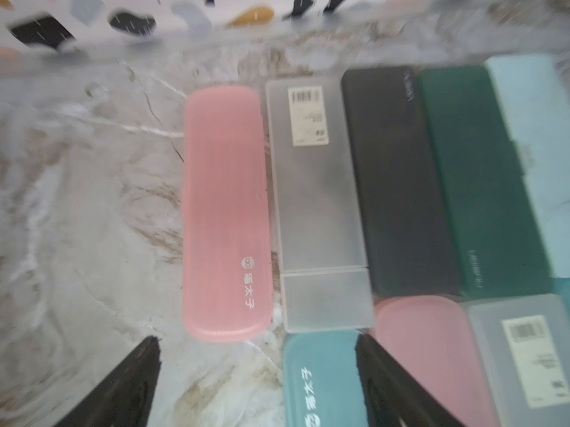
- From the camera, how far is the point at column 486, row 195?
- About 221 millimetres.
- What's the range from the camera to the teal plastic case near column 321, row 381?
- About 187 millimetres.
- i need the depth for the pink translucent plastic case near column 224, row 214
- About 204 millimetres.
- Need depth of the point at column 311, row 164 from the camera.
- About 216 millimetres.
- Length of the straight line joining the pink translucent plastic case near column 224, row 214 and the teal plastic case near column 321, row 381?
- About 144 millimetres.
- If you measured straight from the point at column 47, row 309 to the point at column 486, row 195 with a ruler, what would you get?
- About 388 millimetres.
